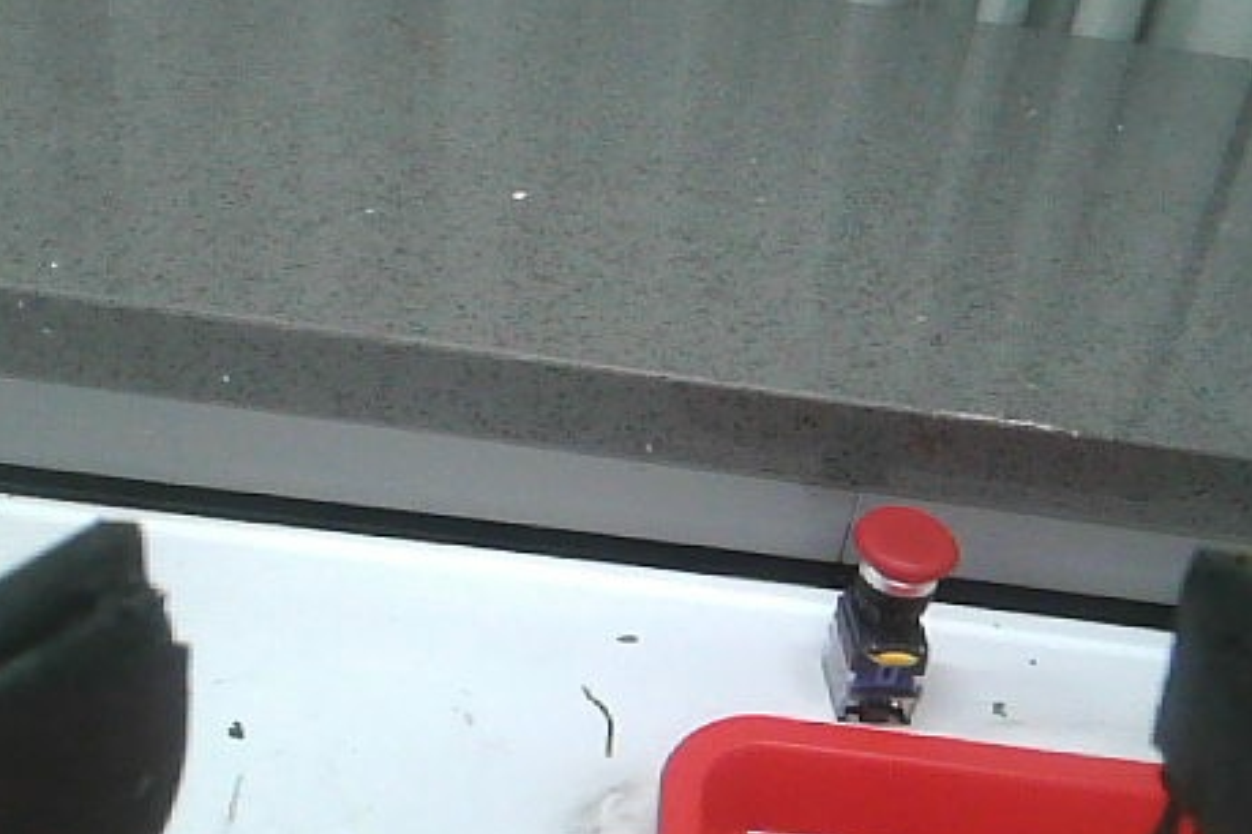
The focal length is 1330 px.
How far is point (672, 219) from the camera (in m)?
0.662
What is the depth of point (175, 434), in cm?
54.8
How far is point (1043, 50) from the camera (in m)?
1.079
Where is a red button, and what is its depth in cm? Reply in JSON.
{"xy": [904, 543], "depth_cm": 48.5}
